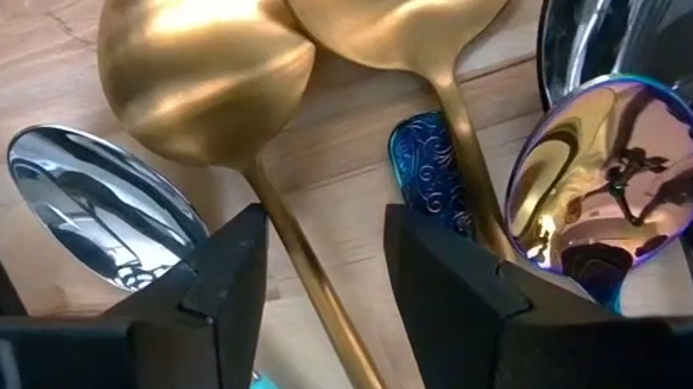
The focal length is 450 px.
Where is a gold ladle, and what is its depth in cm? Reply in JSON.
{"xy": [207, 45], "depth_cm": 8.9}
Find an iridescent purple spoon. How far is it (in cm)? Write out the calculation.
Location: (603, 176)
Opposite edges: (534, 261), (680, 99)
Size in pixels = sqrt((680 - 534)^2 + (261 - 99)^2) = 218 px
Physical size ≈ 4.2 cm
Distance from the camera = focal length * physical size / size in pixels = 450 * 4.2 / 218 = 8.7 cm
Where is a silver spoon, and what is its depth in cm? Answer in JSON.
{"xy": [99, 205], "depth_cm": 11.5}
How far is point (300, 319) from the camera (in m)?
0.120
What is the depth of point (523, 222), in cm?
9.5
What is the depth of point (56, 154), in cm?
11.2
